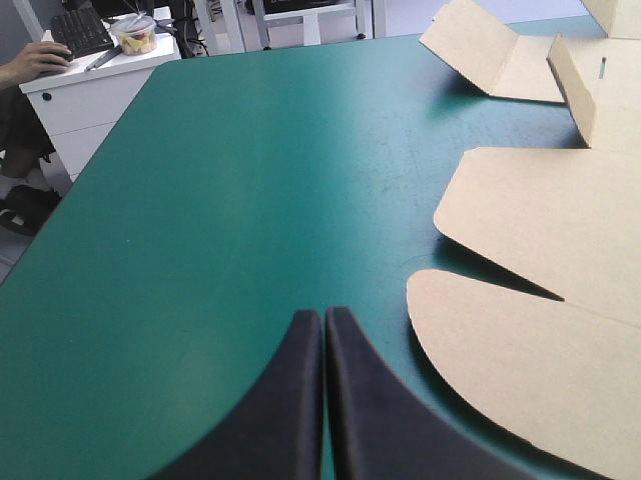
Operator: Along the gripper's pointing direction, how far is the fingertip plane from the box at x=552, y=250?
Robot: 8.9 inches
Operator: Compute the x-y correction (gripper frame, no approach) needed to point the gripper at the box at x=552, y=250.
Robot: right 6.7 inches, down 3.2 inches
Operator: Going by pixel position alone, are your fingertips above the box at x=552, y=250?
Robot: no
